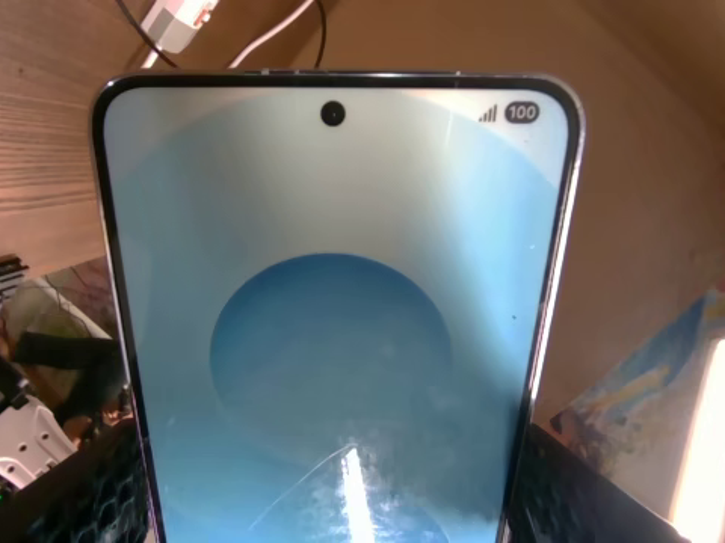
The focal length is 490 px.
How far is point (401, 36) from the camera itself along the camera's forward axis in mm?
784

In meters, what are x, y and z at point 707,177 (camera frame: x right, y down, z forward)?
(0.515, -0.141, 0.762)

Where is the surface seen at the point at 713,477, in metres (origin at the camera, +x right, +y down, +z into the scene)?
(1.616, 0.953, 2.347)

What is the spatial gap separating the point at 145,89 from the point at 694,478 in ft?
9.803

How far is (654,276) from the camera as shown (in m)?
0.825

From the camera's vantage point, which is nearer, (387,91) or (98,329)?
(387,91)

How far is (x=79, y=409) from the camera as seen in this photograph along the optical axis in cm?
170.0

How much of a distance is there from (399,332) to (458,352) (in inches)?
0.41

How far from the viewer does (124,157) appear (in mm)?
69

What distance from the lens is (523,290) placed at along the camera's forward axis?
0.078 meters

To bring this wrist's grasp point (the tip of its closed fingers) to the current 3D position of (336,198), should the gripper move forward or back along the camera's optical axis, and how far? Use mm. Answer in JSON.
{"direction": "back", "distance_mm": 22}

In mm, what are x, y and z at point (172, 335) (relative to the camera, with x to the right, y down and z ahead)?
(-31, 11, 79)

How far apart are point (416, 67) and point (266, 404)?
0.796 m

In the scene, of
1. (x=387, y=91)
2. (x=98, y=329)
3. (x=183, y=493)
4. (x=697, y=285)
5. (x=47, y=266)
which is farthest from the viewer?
(x=98, y=329)

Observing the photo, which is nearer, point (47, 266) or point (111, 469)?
point (111, 469)

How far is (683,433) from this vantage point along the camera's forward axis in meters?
2.529

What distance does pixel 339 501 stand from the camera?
3.57 inches

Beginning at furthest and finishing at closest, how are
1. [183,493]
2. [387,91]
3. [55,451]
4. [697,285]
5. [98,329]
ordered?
[98,329], [697,285], [55,451], [183,493], [387,91]

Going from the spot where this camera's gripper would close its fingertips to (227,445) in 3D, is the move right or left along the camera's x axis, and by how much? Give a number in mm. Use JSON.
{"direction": "left", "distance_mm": 17}

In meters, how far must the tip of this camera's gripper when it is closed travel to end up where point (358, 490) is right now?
0.010

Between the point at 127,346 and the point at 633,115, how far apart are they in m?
0.840

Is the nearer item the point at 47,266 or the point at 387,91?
the point at 387,91

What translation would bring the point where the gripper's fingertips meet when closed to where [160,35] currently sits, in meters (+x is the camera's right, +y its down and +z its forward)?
(-0.185, -0.259, 0.358)

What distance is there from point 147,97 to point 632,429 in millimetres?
3082

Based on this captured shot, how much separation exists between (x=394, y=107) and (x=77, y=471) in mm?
68

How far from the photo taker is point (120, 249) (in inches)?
2.90

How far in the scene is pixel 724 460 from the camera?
2346 mm
